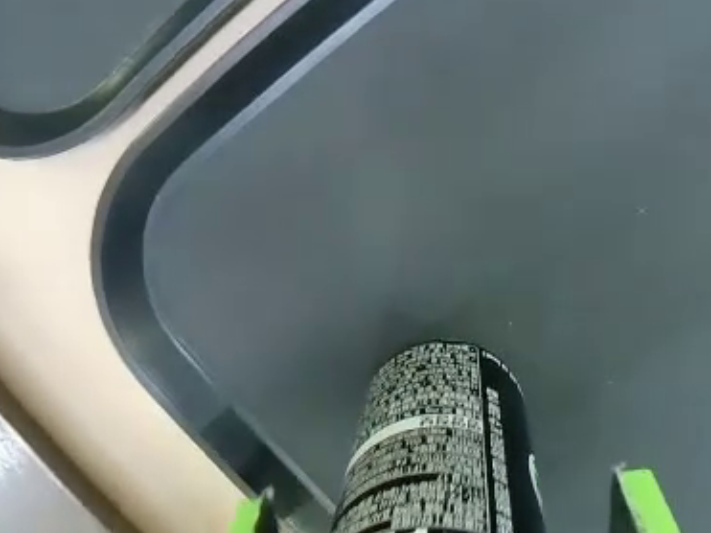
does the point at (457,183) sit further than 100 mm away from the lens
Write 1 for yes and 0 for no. 1
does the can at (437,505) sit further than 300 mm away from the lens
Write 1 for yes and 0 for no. 0
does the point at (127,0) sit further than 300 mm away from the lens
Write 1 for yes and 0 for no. 0
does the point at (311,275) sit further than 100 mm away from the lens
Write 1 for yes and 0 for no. 1
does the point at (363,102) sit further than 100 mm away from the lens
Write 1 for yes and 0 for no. 1
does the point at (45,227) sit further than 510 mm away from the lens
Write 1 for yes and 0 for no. 0
